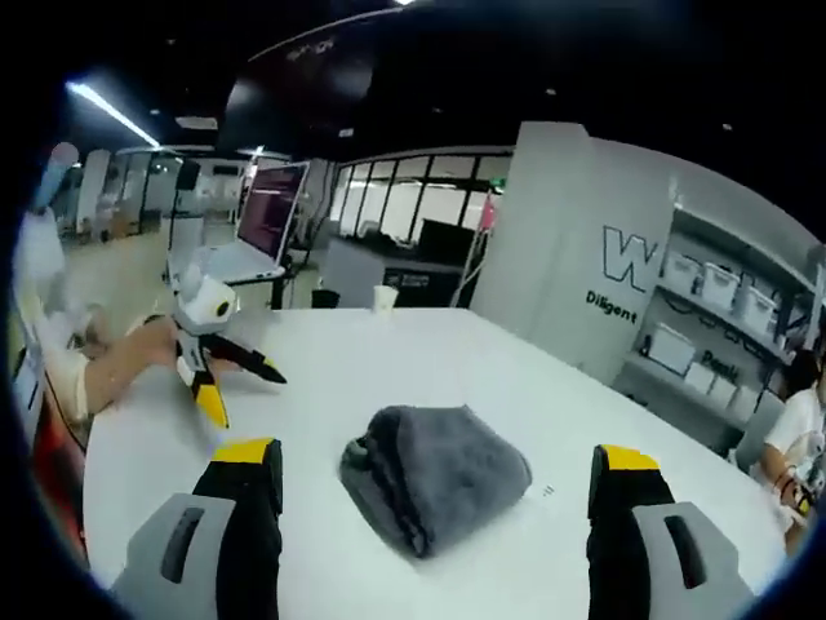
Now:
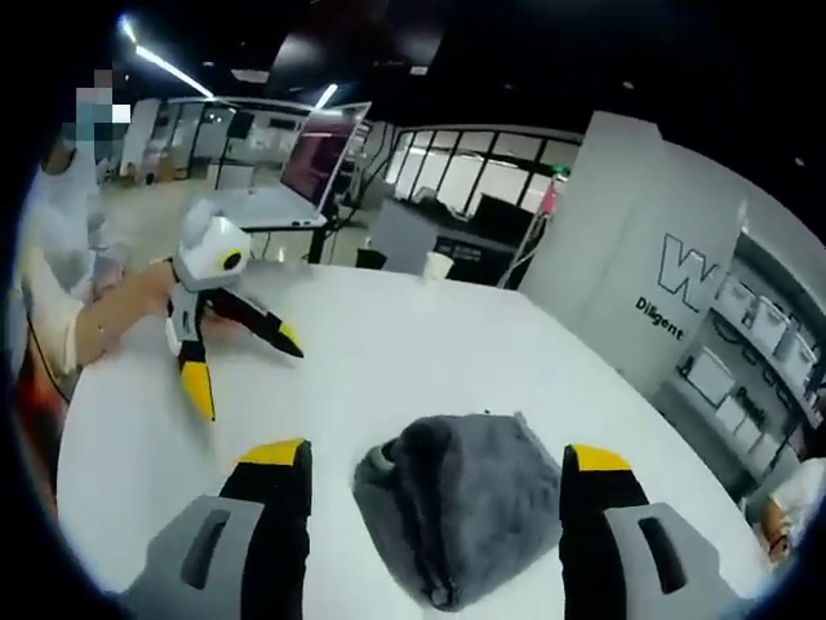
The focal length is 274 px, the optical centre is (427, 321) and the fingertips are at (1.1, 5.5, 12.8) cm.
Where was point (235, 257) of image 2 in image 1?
[224, 305]
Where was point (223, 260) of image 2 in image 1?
[216, 308]
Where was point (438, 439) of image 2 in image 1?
[392, 420]
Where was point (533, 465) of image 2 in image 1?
[479, 439]
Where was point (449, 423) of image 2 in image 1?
[401, 409]
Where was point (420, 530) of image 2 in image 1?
[393, 493]
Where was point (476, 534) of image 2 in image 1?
[435, 487]
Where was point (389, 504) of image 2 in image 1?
[368, 481]
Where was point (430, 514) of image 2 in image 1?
[399, 479]
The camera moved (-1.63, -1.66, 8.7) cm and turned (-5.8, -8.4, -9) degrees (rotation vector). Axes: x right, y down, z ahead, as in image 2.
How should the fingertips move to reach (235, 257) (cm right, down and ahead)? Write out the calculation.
In image 1: (224, 305)
Lens distortion: too large to triangulate
Depth ≈ 22.4 cm
Right of the camera ≈ -19.7 cm
Down from the camera ≈ -6.5 cm
From the fingertips = (right, down, depth) − fingertips = (-19.7, -6.5, 22.4) − (1.1, 5.5, 12.8) = (-20.8, -12.0, 9.6) cm
If I closed now, would that point be between the fingertips? no
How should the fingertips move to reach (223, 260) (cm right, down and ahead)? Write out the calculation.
In image 1: (216, 308)
Lens distortion: too large to triangulate
Depth ≈ 21.1 cm
Right of the camera ≈ -20.2 cm
Down from the camera ≈ -6.1 cm
From the fingertips = (right, down, depth) − fingertips = (-20.2, -6.1, 21.1) − (1.1, 5.5, 12.8) = (-21.3, -11.6, 8.3) cm
If I closed now, would that point be between the fingertips? no
